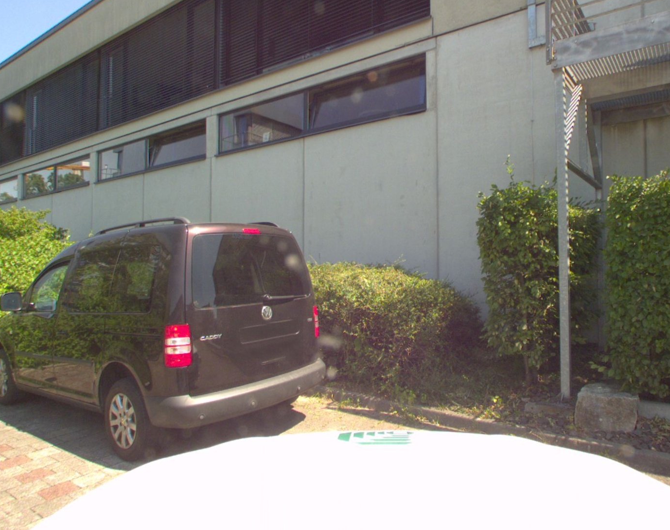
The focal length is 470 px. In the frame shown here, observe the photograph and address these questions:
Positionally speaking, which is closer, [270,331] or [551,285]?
[270,331]

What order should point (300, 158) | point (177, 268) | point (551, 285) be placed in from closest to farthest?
point (177, 268)
point (551, 285)
point (300, 158)

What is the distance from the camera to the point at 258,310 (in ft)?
13.1

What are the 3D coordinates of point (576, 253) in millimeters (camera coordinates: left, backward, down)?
(-2614, -4899, -127)

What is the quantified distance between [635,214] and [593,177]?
2.41 m

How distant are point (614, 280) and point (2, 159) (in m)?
23.0

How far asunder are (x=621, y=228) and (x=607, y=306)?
0.72 metres

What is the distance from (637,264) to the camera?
3.67 meters

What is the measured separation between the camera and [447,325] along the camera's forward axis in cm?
584

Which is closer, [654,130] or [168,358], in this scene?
[168,358]

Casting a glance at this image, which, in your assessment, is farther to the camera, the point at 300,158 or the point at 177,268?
the point at 300,158

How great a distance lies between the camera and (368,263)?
6.74 m

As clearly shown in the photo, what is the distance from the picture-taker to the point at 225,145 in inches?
439

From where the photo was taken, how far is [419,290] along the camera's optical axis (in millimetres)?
5349

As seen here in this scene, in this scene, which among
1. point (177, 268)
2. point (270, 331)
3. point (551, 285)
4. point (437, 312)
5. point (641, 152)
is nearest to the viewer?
point (177, 268)

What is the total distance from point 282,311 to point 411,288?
1816 millimetres

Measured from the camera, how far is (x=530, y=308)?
437 cm

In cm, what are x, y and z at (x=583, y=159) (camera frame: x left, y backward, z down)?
(-276, -498, -115)

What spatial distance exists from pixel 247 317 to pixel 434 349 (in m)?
2.08

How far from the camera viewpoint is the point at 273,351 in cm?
400

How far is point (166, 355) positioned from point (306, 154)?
20.7ft

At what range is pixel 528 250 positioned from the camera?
4445mm

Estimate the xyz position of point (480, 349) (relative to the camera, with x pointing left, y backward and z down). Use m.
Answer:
(-1.73, -5.48, 0.98)
